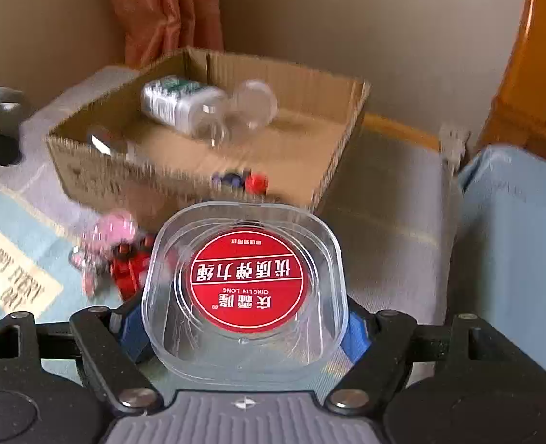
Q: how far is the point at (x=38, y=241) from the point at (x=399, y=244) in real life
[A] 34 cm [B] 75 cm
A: A
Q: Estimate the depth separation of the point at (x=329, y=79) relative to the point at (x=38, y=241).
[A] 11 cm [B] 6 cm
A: A
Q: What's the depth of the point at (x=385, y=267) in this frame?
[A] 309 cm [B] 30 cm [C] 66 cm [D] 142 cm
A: B
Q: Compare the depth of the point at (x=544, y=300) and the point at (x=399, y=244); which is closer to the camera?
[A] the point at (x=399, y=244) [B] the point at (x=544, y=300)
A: A
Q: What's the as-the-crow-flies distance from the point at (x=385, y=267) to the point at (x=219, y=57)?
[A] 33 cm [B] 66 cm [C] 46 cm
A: A
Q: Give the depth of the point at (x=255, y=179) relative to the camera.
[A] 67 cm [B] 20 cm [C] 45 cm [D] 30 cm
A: D
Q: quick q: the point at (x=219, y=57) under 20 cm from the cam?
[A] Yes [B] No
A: B
